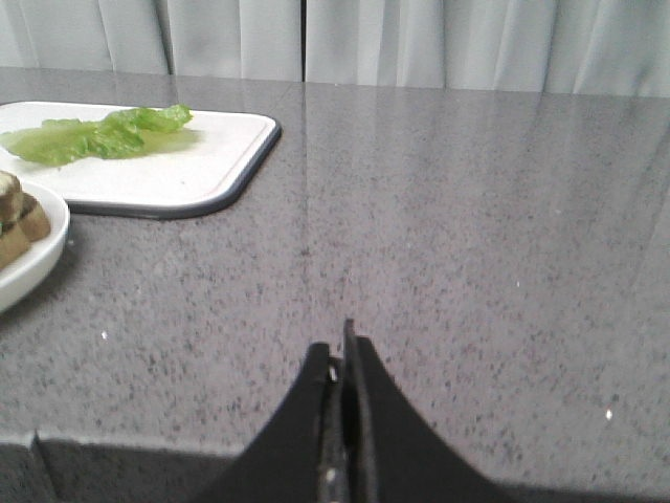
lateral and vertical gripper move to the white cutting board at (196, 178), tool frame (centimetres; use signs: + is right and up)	[-11.1, -2.6]
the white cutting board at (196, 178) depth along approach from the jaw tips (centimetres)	29.4
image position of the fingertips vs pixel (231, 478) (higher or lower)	higher
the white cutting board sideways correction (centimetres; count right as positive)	-11.1
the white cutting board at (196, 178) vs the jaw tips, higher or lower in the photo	higher
